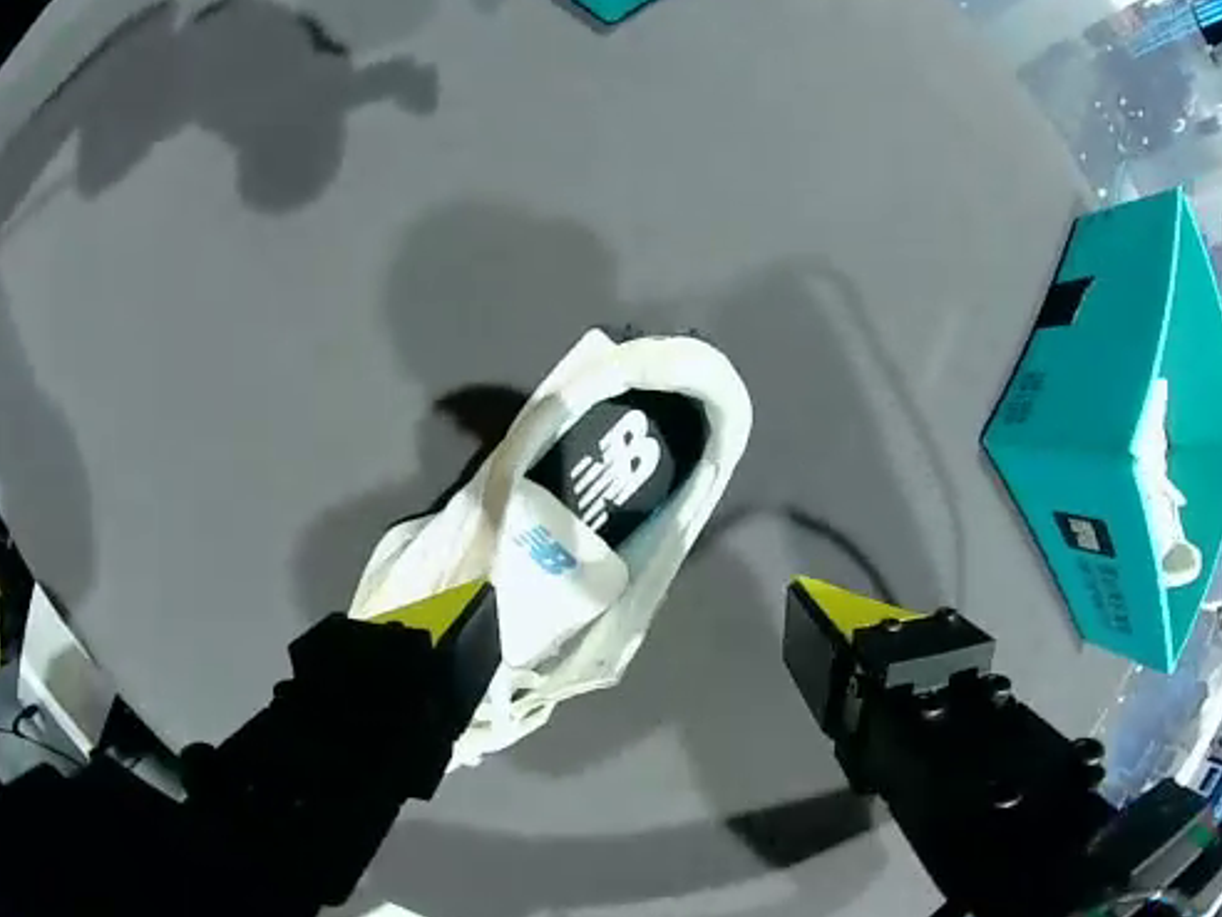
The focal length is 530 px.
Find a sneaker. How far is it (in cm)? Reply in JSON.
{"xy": [589, 505], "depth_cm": 24.4}
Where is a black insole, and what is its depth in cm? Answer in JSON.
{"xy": [627, 456], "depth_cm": 24.6}
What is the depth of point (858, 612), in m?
0.087
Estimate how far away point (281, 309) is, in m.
0.245
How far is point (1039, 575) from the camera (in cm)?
37.0
